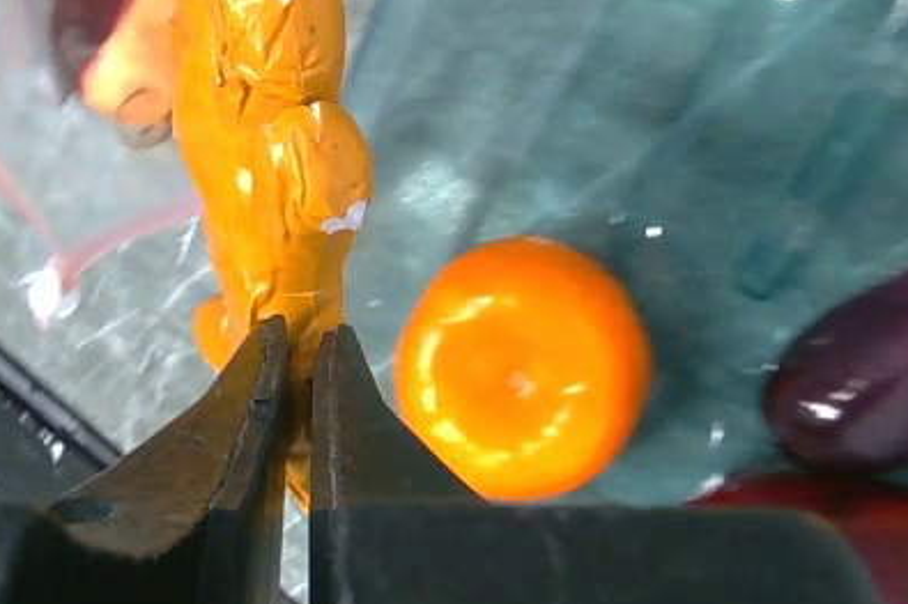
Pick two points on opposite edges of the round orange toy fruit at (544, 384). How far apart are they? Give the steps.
True span ≈ 7.8 cm
Edges: (437, 277), (616, 456)
Span in pixels = √((616 − 437)² + (456 − 277)²) = 253 px
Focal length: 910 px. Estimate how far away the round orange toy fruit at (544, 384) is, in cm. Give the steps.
Depth = focal length × true span / span in pixels = 910 × 7.8 / 253 = 28.1 cm
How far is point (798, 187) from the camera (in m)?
0.283
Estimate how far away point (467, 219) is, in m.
0.341
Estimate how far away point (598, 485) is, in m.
0.329
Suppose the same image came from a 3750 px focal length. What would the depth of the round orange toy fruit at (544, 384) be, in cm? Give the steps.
Depth = focal length × true span / span in pixels = 3750 × 7.8 / 253 = 115.6 cm
